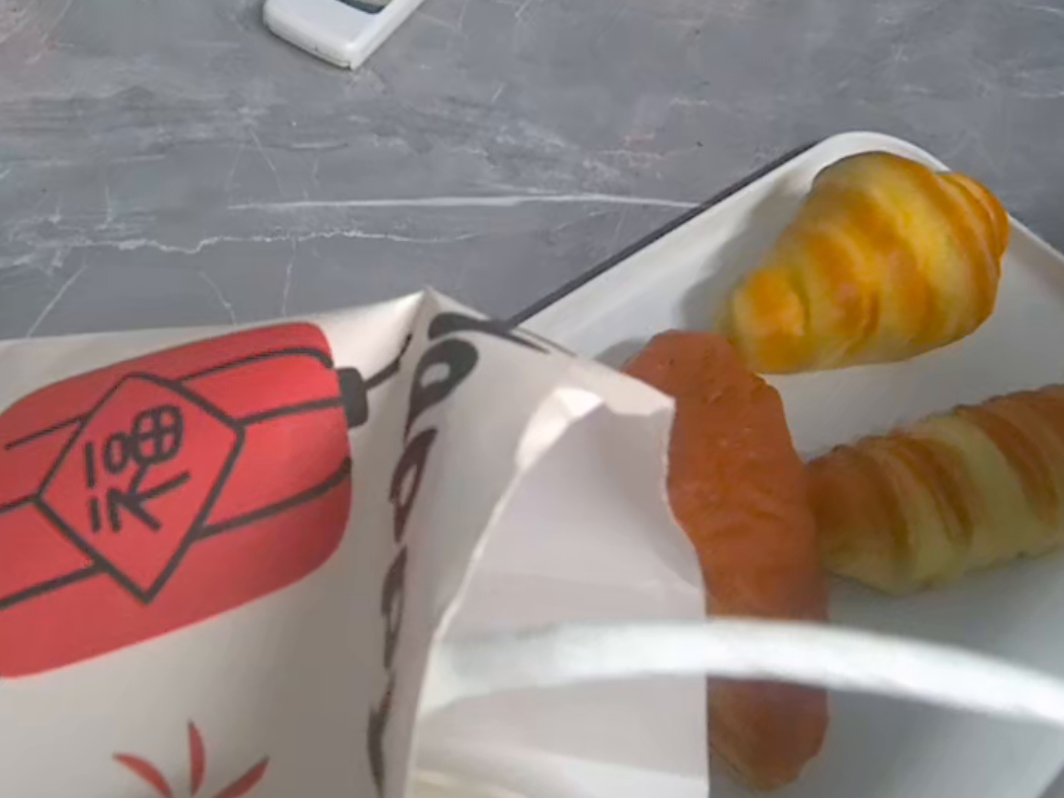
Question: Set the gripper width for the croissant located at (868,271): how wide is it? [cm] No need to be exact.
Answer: Around 7 cm

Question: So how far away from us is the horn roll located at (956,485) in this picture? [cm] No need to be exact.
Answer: Around 32 cm

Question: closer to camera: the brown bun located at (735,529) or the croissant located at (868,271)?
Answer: The brown bun

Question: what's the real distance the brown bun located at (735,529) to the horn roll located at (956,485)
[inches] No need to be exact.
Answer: Around 3 in

